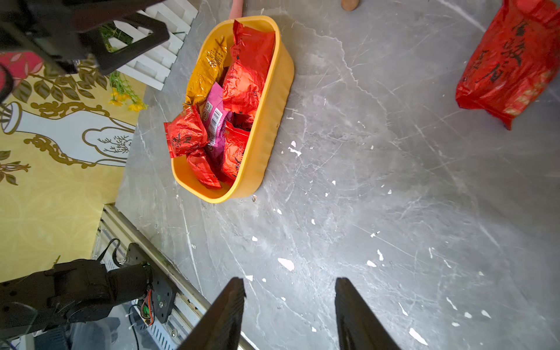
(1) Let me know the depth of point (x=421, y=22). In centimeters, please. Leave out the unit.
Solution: 22.5
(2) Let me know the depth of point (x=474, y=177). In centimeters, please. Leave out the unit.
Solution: 18.7
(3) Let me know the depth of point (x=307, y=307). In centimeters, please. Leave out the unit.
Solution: 25.2
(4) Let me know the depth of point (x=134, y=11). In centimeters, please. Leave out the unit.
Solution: 14.7
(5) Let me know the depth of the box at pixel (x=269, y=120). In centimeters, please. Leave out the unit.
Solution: 26.8
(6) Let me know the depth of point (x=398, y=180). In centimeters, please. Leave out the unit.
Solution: 21.8
